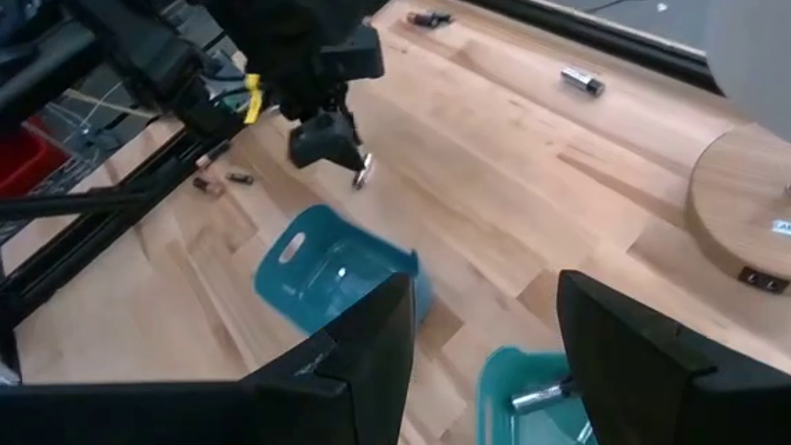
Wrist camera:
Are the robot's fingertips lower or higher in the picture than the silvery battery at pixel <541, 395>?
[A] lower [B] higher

[B]

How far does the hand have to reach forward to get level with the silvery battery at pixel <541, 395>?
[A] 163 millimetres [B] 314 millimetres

[A]

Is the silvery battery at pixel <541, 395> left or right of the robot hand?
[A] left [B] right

[B]

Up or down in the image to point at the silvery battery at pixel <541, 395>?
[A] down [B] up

[A]

